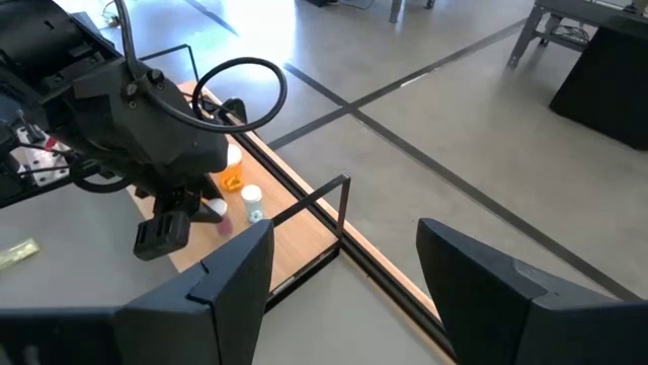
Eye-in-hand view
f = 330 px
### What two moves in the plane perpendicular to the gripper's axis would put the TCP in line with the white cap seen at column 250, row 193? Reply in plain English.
Move the gripper 10.8 cm to the left and 11.2 cm down.

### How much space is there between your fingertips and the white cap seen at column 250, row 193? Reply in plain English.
35.1 cm.

